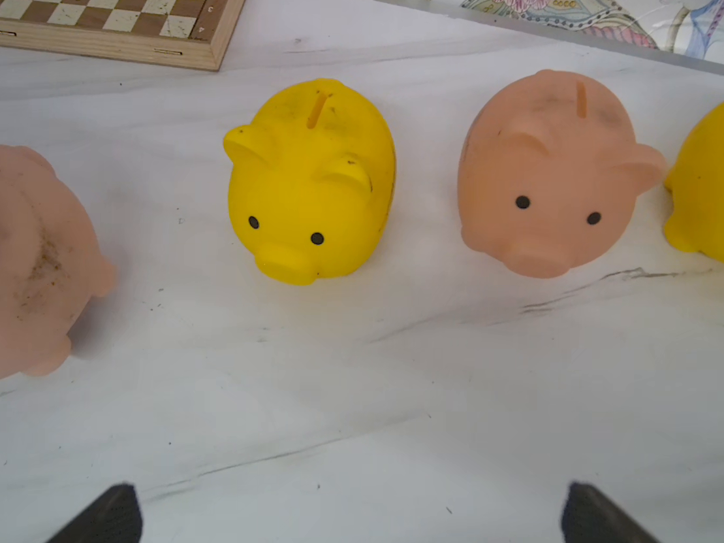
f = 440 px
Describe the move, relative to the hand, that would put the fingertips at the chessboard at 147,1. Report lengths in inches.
Left: 7.2 inches / up: 4.3 inches / forward: 15.1 inches

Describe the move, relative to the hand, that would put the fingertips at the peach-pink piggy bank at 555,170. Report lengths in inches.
Right: 4.2 inches / up: 1.1 inches / forward: 6.4 inches

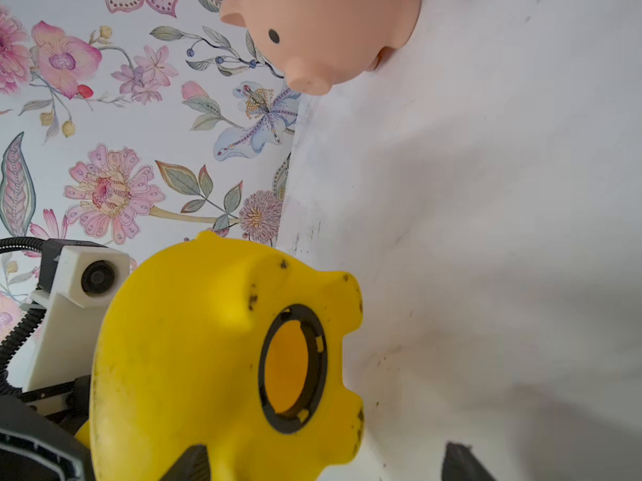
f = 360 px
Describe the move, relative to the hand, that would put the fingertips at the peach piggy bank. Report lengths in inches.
Left: 0.1 inches / up: 4.5 inches / forward: 6.1 inches

